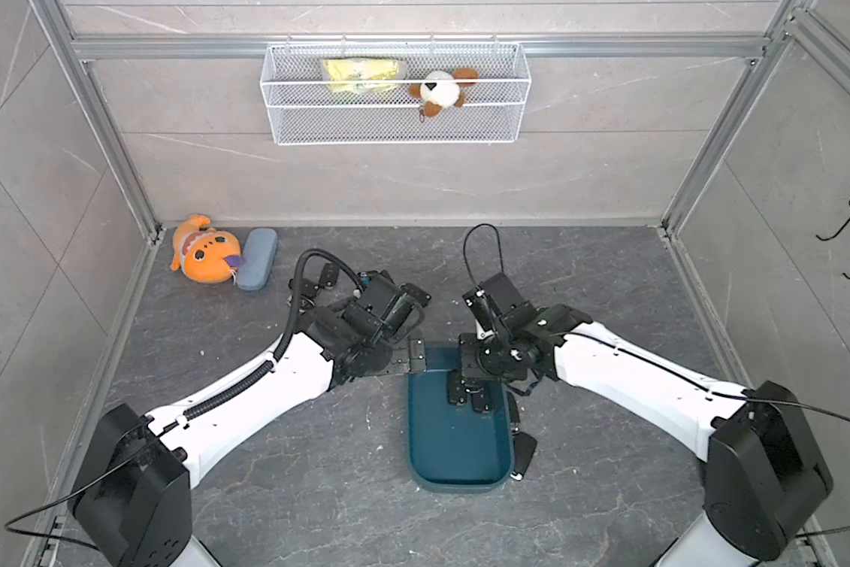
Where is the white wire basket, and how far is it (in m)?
(432, 92), 0.873 m
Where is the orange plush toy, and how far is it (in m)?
(204, 253), 1.070 m
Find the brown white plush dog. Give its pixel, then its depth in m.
(437, 91), 0.872 m
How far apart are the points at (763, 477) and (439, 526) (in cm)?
49.6
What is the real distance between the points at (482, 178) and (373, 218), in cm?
26.2
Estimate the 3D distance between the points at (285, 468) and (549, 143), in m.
0.791
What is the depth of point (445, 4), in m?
0.896
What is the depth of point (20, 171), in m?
0.839
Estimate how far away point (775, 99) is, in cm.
97.1
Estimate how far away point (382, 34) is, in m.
0.930
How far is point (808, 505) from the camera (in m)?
0.468
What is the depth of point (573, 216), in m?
1.261
